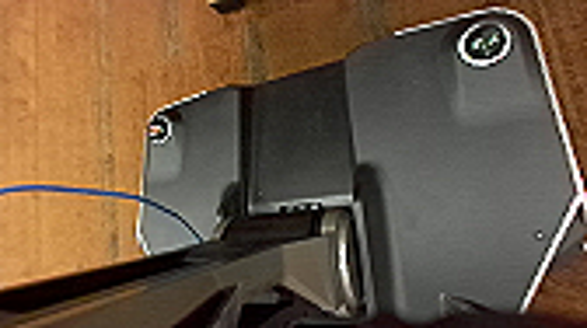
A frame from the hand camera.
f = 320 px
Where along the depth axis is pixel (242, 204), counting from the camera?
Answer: 49.3 centimeters
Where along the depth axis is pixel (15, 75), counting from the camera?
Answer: 136.7 centimeters
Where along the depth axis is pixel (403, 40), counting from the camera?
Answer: 43.4 centimeters
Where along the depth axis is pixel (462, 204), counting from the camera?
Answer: 36.4 centimeters
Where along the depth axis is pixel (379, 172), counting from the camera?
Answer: 40.7 centimeters
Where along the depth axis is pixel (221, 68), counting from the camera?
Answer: 90.0 centimeters
